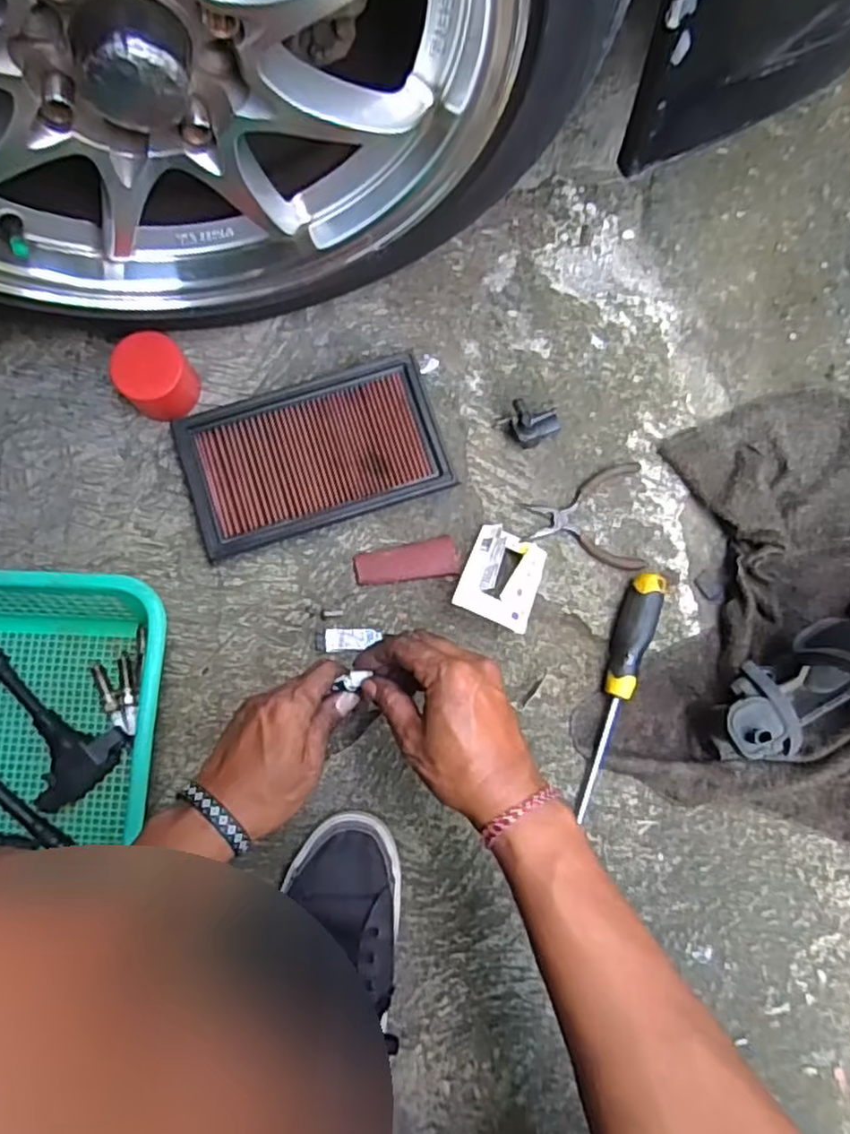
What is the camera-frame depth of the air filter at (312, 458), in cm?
63.4
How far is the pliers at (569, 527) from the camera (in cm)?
64.1
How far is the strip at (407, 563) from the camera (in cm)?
63.3
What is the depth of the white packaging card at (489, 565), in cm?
60.1
